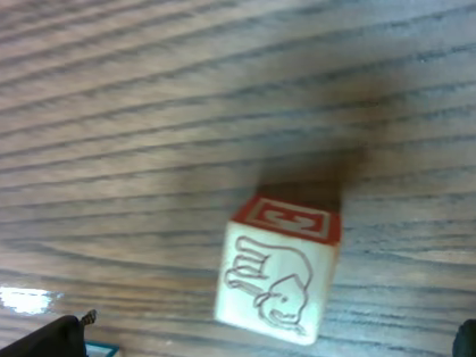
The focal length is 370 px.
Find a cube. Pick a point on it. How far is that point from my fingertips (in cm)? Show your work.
Where the fingertips would meet: pixel (278, 338), depth ≈ 9.5 cm
Cube: pixel (284, 234), depth ≈ 9.5 cm
Forward = object depth - fingertip depth = 9.5 - 9.5 = 0.0 cm
Right of the fingertips ≈ 0.1 cm
Down from the fingertips ≈ -2.7 cm
Distance = sqrt(forward^2 + right^2 + down^2) = sqrt(0.0^2 + 0.1^2 + (-2.7)^2) = 2.7 cm
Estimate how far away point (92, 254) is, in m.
0.144
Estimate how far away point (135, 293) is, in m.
0.145
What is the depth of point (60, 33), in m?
0.120
